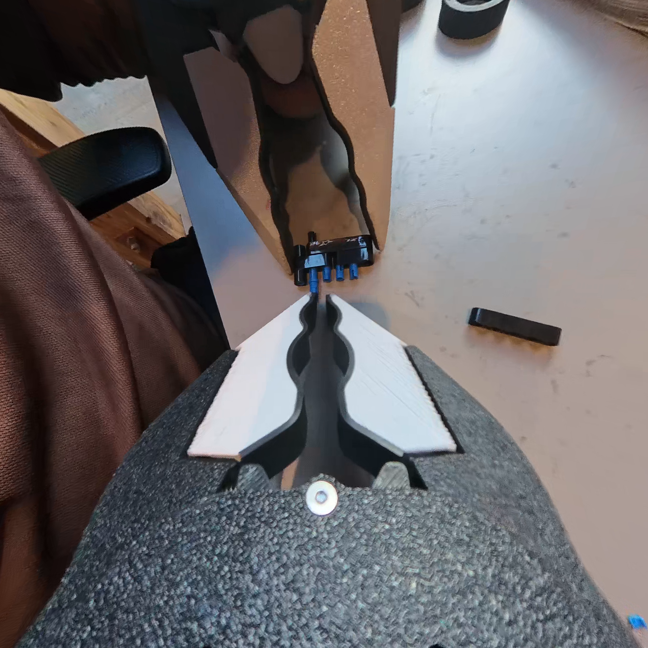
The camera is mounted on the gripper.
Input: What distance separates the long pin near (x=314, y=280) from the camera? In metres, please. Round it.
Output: 0.16 metres
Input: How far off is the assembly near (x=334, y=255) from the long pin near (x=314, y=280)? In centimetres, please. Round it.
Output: 2 centimetres
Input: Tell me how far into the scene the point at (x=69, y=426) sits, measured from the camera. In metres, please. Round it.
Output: 0.13 metres
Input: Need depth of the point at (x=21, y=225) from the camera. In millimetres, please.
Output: 140 millimetres
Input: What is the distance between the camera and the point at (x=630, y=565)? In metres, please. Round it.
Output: 0.11 metres
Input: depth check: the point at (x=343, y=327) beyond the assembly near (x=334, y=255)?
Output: No
